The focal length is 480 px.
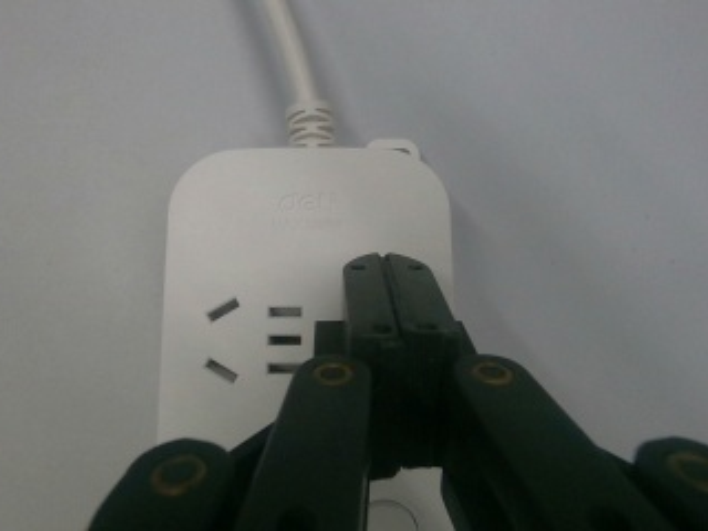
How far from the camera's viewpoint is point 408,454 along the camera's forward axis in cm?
7.4

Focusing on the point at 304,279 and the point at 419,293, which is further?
the point at 304,279

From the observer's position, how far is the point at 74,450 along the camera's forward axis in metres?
0.131

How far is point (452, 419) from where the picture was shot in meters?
0.069

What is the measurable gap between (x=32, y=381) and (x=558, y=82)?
18.4 centimetres

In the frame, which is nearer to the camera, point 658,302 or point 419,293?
point 419,293

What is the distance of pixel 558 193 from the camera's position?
151 millimetres

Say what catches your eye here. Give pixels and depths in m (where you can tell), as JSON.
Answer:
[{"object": "cord", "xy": [288, 56]}, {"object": "strip", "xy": [293, 233], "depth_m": 0.112}]

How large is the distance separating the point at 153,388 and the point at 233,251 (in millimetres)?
54

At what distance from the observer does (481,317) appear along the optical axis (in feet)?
0.470

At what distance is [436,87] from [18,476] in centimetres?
16.9

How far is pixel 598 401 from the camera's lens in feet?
0.465

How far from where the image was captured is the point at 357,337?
73 mm

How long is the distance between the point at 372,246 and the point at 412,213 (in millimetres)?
12

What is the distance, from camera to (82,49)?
0.149m

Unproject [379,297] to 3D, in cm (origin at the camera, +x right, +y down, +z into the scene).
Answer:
(0.4, 0.5, 8.1)

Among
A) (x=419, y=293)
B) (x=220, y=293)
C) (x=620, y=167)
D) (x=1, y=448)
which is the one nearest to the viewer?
(x=419, y=293)

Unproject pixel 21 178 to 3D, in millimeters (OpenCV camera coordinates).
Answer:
(-102, -27, 142)
